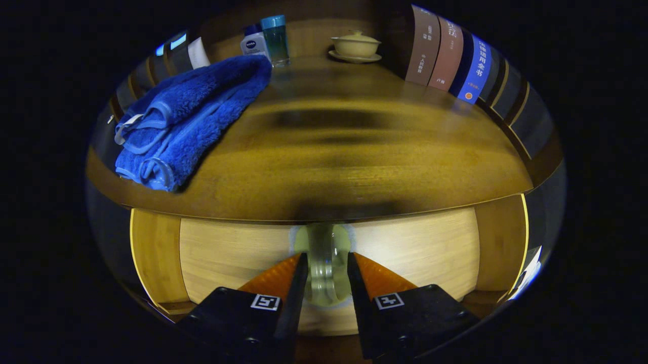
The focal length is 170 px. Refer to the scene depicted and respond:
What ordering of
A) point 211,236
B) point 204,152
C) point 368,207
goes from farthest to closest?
point 211,236
point 204,152
point 368,207

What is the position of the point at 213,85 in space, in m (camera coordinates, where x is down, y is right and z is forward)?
(-0.097, -0.093, 0.083)

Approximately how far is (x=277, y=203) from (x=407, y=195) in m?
0.074

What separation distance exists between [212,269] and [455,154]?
1.065 feet

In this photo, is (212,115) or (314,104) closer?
(212,115)

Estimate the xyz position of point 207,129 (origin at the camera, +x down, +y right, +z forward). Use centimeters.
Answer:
(-5.2, -9.1, 9.3)

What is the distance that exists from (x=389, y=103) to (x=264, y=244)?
22.8 centimetres

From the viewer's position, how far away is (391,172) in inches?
3.77

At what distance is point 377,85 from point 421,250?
238mm

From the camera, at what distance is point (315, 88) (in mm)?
141

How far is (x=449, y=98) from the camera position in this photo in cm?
14.7

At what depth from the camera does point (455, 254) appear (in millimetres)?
169

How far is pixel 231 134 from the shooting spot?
115mm

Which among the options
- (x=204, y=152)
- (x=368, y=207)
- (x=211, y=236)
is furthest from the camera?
(x=211, y=236)

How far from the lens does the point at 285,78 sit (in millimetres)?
158

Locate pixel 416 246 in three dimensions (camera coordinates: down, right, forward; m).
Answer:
(0.085, 0.115, 0.181)

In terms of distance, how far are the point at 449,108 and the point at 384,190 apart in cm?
16.3

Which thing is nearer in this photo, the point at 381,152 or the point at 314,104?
the point at 381,152

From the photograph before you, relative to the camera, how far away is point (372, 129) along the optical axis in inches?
4.40

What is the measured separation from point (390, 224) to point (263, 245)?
163 millimetres

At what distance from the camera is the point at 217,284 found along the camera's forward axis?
0.522 feet

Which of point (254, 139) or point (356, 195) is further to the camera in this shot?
point (254, 139)

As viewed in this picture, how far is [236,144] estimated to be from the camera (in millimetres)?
109
